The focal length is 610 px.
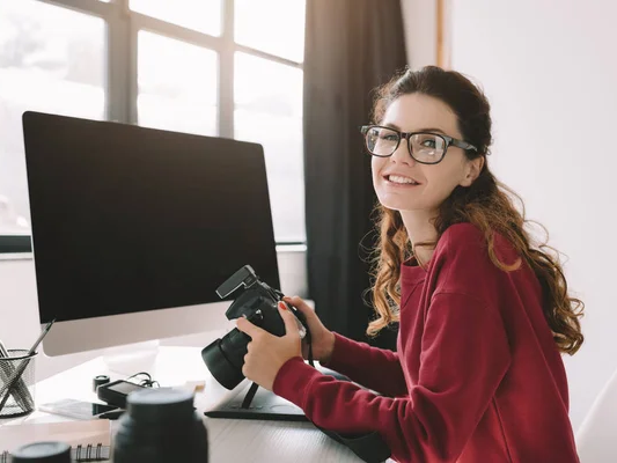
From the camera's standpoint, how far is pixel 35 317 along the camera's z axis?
65.7 inches

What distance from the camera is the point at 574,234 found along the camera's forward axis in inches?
79.5

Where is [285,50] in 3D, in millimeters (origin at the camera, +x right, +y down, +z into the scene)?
(-111, -869, 2918)

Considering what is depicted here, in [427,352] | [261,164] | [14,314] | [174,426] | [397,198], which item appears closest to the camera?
[174,426]

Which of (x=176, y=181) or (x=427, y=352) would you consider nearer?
(x=427, y=352)

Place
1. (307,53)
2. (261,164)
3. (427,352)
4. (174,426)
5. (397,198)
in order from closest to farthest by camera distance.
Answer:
(174,426) → (427,352) → (397,198) → (261,164) → (307,53)

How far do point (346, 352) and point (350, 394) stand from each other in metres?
0.30

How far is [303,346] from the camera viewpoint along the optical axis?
1135 mm

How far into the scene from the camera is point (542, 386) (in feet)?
3.02

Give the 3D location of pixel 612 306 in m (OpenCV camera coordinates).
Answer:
(0.97, 0.24, 1.92)

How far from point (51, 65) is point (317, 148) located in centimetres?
109

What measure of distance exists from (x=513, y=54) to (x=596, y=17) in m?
0.34

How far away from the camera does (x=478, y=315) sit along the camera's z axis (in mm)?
863

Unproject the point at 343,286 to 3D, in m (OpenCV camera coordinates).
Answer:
(0.15, 0.24, 2.63)

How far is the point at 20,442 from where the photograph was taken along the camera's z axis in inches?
30.0

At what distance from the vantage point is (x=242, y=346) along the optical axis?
95 centimetres

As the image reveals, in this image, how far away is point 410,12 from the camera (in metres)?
2.92

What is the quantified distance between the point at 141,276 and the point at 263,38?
200 centimetres

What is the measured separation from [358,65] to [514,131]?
2.59ft

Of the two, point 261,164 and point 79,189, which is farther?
point 261,164

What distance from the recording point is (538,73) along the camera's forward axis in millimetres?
2145

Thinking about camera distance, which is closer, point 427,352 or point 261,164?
point 427,352

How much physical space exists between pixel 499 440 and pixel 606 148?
133 centimetres
